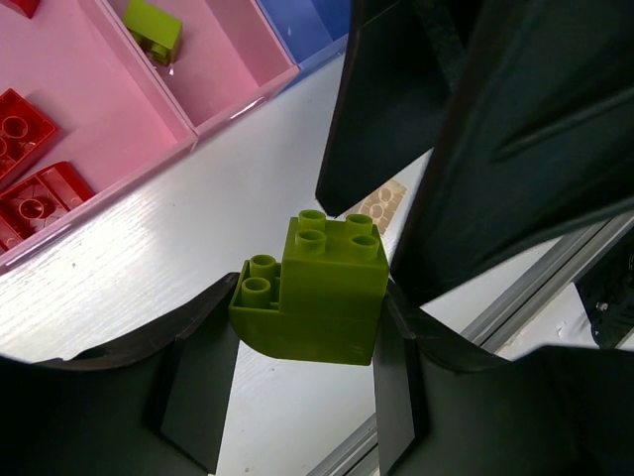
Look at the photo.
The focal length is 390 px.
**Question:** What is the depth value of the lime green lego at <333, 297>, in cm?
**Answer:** Close to 11.8 centimeters.

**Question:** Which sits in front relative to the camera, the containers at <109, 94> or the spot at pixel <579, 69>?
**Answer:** Closer: the spot at pixel <579, 69>

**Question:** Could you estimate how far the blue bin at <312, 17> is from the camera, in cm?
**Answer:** The blue bin at <312, 17> sits about 30.5 centimeters away.

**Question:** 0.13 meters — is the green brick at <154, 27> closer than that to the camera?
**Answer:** no

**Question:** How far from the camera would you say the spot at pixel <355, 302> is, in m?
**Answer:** About 0.119 meters from the camera.

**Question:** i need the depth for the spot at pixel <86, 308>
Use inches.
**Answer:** Estimated at 10.7 inches.

